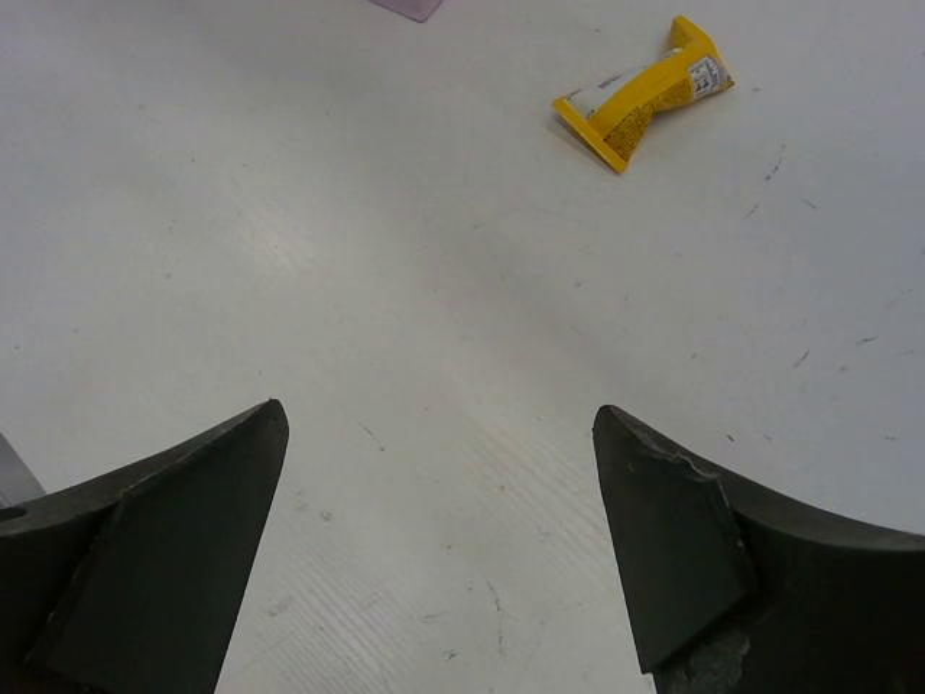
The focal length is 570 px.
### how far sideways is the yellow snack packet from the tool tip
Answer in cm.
10.3 to the right

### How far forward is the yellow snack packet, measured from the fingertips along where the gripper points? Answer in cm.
27.9

